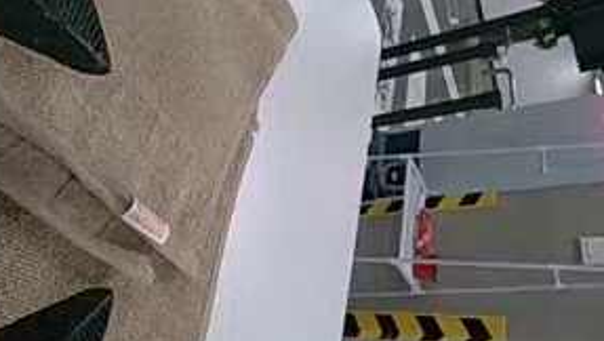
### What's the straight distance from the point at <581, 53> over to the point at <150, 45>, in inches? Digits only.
72.7

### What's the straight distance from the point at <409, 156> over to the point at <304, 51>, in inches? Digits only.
65.7

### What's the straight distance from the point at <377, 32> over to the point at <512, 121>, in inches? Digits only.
78.1

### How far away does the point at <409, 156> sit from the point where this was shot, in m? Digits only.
2.075

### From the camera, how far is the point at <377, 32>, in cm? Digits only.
70.7

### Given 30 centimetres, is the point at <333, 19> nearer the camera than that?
Nope.

